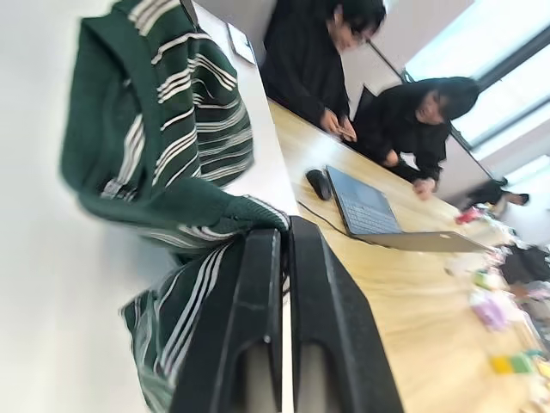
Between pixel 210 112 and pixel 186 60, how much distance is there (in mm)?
43

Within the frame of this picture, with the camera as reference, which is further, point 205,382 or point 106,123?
point 106,123

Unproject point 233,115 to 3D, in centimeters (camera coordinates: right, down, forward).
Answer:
(-3.7, -8.1, 21.0)

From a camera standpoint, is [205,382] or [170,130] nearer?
[205,382]

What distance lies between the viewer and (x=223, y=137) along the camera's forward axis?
215mm

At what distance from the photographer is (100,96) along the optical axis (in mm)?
121

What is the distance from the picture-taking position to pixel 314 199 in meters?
0.685

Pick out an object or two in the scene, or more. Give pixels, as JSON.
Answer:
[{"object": "mouse", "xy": [319, 183]}, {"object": "laptop", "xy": [369, 212]}, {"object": "wooden desk", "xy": [412, 345]}]

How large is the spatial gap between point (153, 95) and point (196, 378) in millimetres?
146

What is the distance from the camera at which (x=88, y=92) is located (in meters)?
0.118

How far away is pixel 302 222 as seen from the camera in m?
0.086

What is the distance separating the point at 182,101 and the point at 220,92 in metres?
0.042

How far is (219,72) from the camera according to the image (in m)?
0.186

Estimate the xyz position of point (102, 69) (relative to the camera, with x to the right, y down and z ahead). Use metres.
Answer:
(-0.082, -0.069, 0.121)

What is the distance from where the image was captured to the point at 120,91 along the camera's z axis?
0.126 m

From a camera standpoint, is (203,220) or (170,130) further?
(170,130)

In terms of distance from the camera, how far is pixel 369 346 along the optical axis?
0.056 m
